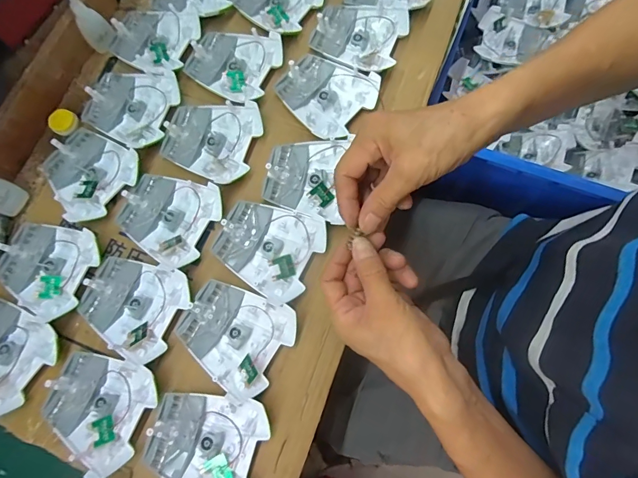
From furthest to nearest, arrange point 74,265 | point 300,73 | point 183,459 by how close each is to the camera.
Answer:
point 300,73, point 74,265, point 183,459

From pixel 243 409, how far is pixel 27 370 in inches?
8.97

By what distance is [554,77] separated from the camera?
11.25 inches

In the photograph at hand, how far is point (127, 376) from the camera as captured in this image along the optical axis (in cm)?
37.0

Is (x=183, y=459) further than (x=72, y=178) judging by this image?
No

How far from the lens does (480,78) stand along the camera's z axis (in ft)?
2.005

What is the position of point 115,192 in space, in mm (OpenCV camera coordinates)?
(-231, -53, 431)

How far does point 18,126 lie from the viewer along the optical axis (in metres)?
0.444

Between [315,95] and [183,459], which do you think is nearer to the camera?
[183,459]

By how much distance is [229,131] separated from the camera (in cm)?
45.0

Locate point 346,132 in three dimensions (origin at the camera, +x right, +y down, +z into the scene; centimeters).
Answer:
(3.1, -12.1, 42.8)

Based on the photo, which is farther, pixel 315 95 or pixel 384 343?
pixel 315 95

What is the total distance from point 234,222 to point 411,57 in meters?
0.290

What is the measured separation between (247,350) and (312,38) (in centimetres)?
37.8

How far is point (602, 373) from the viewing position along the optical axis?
0.258 meters

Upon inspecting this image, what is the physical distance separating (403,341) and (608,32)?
0.929ft

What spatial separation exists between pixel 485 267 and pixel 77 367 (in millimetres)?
476

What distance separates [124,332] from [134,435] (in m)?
0.099

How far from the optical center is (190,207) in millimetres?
427

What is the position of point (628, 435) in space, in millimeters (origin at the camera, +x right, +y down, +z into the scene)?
(190, 120, 232)

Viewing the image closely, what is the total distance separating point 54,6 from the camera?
0.450 meters

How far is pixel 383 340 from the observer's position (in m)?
0.292

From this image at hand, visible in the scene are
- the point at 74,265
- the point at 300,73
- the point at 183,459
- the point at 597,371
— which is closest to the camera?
the point at 597,371
